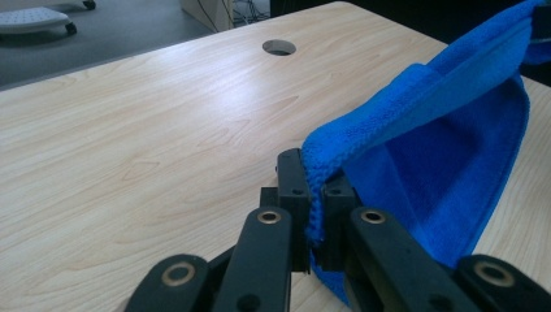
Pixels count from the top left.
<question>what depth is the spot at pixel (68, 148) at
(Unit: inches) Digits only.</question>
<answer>9.8</answer>
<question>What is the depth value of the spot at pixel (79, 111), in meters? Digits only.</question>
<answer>0.283</answer>
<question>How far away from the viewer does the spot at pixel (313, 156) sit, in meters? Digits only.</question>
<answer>0.107</answer>
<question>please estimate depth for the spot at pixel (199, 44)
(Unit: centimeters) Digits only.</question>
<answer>39.5</answer>
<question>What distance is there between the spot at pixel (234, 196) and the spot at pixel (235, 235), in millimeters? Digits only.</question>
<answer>34</answer>
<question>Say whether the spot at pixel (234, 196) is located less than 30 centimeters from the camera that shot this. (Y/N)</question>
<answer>Y</answer>
